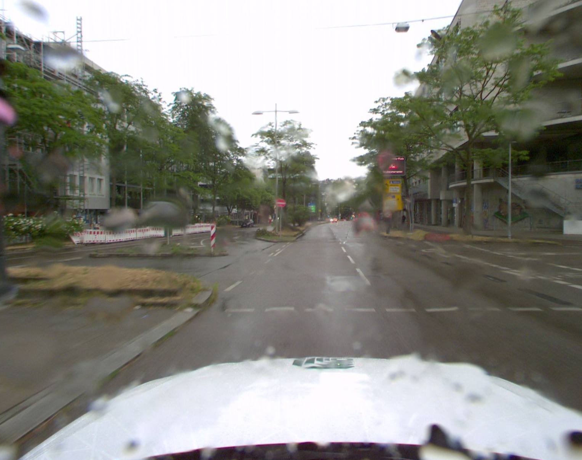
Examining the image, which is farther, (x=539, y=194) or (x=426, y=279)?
(x=539, y=194)

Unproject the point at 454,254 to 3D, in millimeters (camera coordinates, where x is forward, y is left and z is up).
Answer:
(15649, -7143, -1028)

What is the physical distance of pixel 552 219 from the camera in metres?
28.7

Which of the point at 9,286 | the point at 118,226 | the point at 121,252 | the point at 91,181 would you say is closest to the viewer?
the point at 9,286

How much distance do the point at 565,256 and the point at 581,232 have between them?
15.5 metres

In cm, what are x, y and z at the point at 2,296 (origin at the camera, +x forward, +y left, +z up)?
(750, 544, -123)

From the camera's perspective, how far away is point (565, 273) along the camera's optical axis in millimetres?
9363

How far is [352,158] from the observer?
3632 centimetres

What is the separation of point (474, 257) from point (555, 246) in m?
6.77

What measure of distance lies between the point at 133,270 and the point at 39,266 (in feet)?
8.87

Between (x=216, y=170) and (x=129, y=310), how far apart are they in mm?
58280

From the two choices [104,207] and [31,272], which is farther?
[104,207]

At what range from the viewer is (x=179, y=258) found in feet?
57.3

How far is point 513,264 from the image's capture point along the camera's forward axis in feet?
39.0

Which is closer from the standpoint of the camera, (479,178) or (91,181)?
(479,178)

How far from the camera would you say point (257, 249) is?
20.1m

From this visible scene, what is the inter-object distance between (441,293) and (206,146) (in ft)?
171

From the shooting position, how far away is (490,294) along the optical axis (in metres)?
7.15

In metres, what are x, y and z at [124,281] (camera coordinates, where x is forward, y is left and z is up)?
(7.73, 3.32, -1.02)

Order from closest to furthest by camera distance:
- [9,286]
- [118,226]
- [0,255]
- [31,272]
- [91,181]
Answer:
1. [0,255]
2. [9,286]
3. [31,272]
4. [118,226]
5. [91,181]

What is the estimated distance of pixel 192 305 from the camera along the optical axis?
662 centimetres

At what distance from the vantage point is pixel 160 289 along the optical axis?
279 inches

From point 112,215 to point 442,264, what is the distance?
32511 mm
